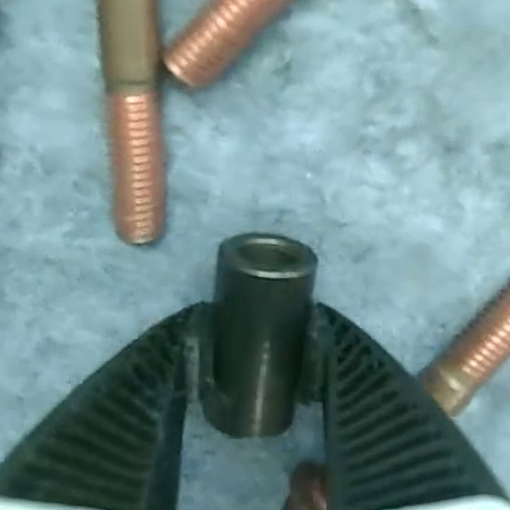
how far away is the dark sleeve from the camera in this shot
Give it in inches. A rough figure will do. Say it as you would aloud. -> four inches
